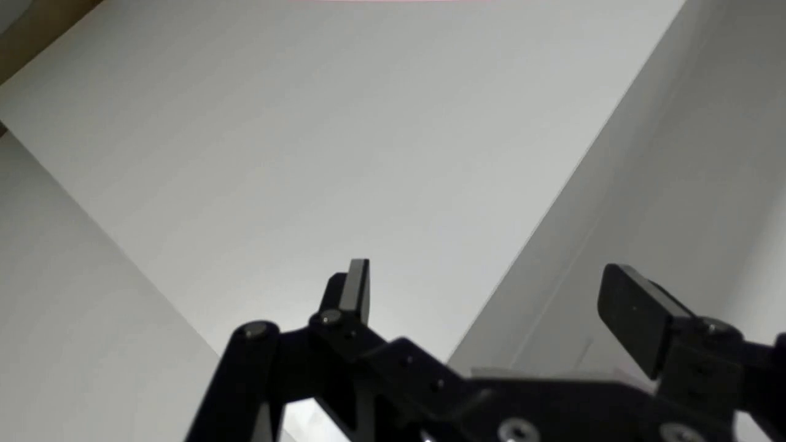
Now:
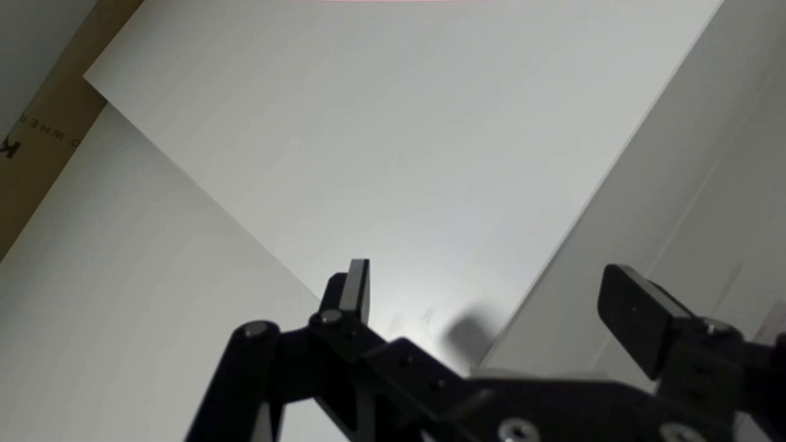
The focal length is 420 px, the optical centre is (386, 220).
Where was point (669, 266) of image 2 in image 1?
[538, 332]
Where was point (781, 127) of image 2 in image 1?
[619, 226]
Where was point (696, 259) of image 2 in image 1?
[557, 329]
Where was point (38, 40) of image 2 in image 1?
out of view
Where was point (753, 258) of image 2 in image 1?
[597, 330]
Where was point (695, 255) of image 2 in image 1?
[557, 324]
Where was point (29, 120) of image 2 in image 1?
out of view
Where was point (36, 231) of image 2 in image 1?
out of view
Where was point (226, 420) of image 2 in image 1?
on the gripper
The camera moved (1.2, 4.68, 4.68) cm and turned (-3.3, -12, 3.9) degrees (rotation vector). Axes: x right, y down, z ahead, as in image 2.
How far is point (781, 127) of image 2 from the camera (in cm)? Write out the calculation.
In image 1: (619, 226)
Lens distortion: small
Corrected for the turn = (619, 226) rotated by (3.3, 12, -3.9) degrees = (751, 179)
Shift in y = 179 - 127 = 52 px
Pixels from centre = 179 - 220 = -41 px
Depth = (focal length × move down - pixels from centre × move ahead) / shift = (420 × 4.68 - (-41) × 4.68) / 52 = (1965.6 - (-191.88)) / 52 = 2157.48 / 52 = 41.5 cm
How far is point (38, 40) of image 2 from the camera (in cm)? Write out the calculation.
In image 1: out of view, so can't triangulate
Depth ≈ 60.1 cm
